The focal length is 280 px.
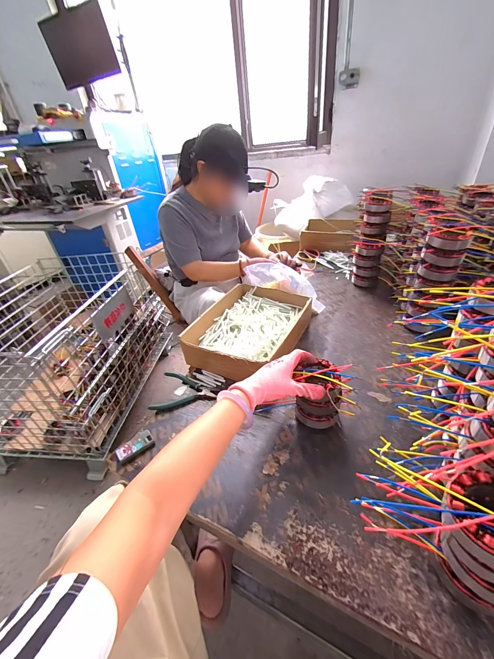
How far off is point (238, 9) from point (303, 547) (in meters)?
2.422

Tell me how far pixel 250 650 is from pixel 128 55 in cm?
282.6

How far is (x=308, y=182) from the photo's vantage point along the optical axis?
5.152ft

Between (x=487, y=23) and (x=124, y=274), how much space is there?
186.5 centimetres

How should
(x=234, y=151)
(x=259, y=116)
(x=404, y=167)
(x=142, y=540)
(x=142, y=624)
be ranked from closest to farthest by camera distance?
(x=142, y=540) → (x=142, y=624) → (x=234, y=151) → (x=404, y=167) → (x=259, y=116)

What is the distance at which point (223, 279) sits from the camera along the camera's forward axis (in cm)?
111.7

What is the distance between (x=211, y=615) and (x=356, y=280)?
3.330 feet

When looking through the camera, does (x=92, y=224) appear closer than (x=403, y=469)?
No

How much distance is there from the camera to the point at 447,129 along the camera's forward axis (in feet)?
4.722

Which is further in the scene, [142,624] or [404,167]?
[404,167]

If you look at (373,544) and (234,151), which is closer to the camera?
(373,544)

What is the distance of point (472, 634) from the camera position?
0.309 m

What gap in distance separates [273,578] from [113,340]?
94.9cm

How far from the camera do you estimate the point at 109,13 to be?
1.618 metres

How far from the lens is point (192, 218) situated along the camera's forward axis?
102.6 cm

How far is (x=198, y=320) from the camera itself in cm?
72.1

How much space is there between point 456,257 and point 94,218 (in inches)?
67.54

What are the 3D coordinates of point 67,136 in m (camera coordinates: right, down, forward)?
(-0.962, -1.037, 1.490)

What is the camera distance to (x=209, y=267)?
41.73 inches

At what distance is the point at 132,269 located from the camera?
4.008 ft

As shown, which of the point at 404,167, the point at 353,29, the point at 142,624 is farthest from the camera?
the point at 404,167

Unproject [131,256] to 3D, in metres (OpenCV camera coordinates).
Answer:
(-0.495, -0.312, 1.187)

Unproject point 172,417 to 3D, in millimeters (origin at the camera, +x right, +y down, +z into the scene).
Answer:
(-158, 189, 590)
